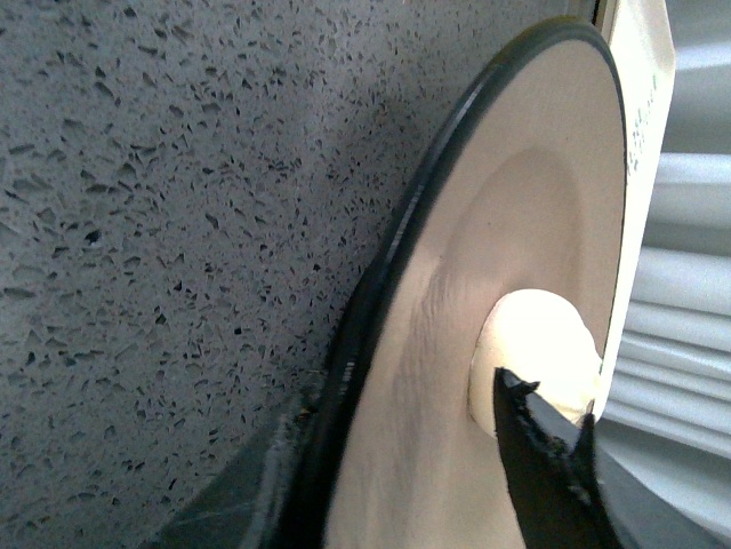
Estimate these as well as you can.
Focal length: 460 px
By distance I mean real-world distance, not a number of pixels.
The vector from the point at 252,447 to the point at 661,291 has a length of 57.1 cm.
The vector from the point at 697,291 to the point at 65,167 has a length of 58.9 cm.
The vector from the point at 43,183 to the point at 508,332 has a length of 13.3 cm.
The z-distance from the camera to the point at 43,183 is 7.6 cm.
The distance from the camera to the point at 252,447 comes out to 7.2 cm.
